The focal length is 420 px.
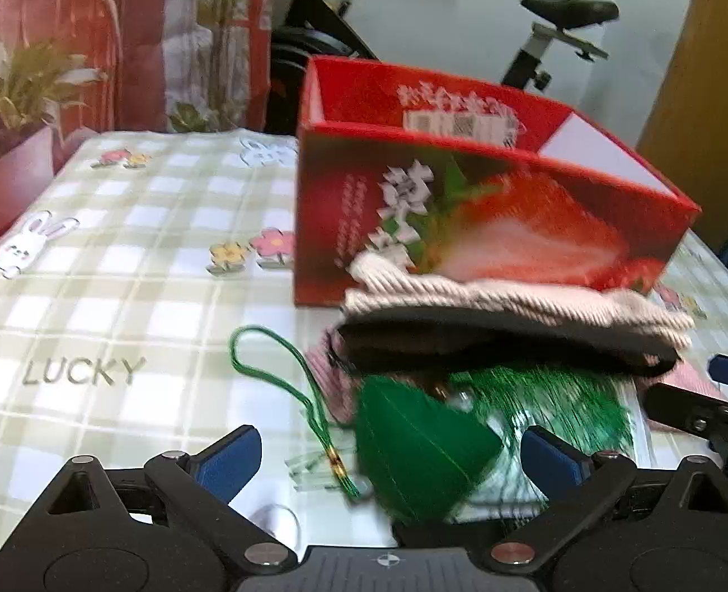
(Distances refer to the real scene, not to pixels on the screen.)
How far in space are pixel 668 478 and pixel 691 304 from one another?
0.427 m

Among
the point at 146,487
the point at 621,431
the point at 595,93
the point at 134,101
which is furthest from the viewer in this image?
the point at 595,93

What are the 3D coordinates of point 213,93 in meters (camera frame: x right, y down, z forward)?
(-0.313, -0.420, 0.756)

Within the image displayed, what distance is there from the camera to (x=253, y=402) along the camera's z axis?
0.224m

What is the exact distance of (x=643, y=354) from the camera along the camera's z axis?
22.8cm

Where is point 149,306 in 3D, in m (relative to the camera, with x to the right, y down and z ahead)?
(-0.150, 0.005, 0.267)

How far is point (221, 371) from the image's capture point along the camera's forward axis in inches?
9.33

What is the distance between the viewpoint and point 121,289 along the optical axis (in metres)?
0.274

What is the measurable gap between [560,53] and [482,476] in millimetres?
1338

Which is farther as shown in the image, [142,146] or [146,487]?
[142,146]

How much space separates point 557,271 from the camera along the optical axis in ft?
0.924

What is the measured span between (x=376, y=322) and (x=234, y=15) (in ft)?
2.709

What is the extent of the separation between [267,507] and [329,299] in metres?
0.143

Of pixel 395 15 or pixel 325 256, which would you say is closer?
pixel 325 256

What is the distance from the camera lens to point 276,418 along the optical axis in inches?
8.62

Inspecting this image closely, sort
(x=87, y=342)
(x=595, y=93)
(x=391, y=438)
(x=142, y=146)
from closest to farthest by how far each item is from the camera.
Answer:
(x=391, y=438), (x=87, y=342), (x=142, y=146), (x=595, y=93)

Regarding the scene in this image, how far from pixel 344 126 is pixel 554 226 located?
149 mm

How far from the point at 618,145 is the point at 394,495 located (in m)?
0.384

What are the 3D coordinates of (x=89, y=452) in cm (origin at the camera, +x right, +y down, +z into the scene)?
(-15.3, 8.1, 18.2)

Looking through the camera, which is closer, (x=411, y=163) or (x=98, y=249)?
(x=411, y=163)

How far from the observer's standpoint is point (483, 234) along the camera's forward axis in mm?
256

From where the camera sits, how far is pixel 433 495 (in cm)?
15.9

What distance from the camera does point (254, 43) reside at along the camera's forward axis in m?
0.818
